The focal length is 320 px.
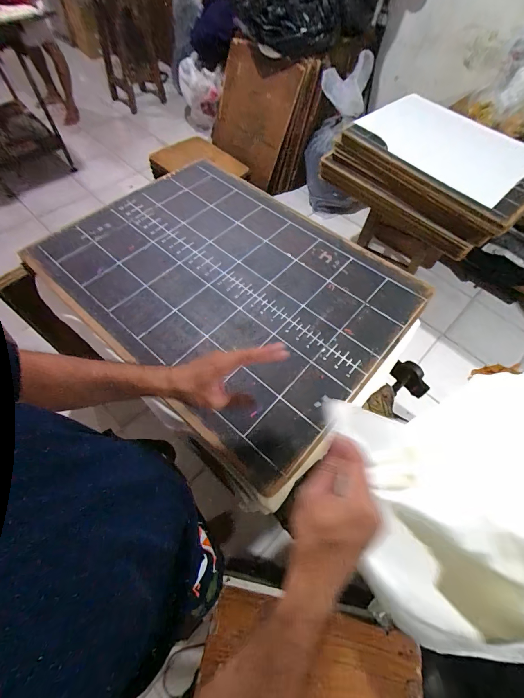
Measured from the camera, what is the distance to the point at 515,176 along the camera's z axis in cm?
147.7

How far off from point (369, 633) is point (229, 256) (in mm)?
925

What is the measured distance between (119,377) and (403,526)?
0.421 metres

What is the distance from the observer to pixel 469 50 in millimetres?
1936

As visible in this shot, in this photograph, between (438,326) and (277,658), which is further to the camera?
(438,326)

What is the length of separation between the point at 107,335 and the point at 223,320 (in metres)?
0.245

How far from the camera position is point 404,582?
41.3 cm

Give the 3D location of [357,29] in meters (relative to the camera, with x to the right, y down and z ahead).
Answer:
(0.580, -1.947, 1.936)

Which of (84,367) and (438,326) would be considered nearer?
(84,367)

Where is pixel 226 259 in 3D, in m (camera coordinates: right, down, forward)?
(-0.087, -0.219, 0.779)

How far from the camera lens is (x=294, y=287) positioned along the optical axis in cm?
73.6

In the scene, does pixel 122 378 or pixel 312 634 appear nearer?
pixel 312 634

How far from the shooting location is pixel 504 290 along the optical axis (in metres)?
1.967

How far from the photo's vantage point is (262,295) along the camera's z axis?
2.364 feet

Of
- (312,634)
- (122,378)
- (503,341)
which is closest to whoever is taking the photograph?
(312,634)

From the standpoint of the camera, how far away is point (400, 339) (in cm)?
66.8

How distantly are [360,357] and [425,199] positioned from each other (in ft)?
3.375

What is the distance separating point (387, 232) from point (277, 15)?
1357 millimetres

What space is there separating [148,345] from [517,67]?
2504 millimetres

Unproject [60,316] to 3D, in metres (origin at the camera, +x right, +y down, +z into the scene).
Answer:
(-0.450, -0.072, 0.711)

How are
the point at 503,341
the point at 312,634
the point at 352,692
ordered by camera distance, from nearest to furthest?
the point at 312,634 < the point at 352,692 < the point at 503,341

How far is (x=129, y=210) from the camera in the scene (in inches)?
32.67

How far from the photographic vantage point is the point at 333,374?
2.047 ft
